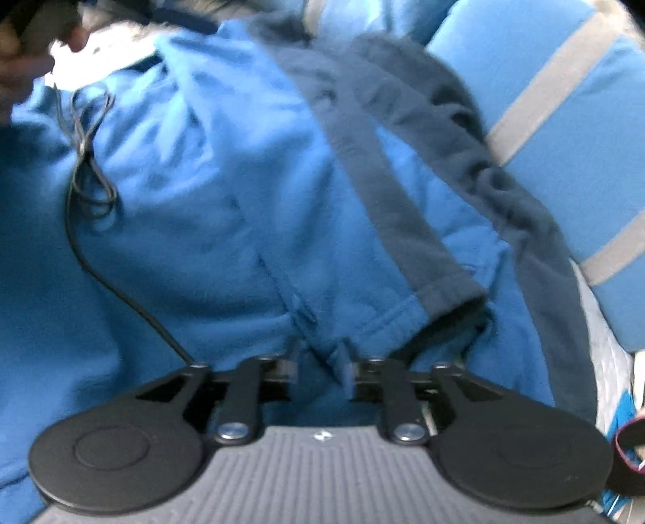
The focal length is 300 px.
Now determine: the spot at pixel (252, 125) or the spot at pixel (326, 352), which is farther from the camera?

the spot at pixel (252, 125)

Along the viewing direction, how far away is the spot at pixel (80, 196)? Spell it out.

fifteen centimetres

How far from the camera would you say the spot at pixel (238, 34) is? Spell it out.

twenty-eight centimetres

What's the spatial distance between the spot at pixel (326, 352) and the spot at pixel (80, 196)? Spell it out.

twenty centimetres

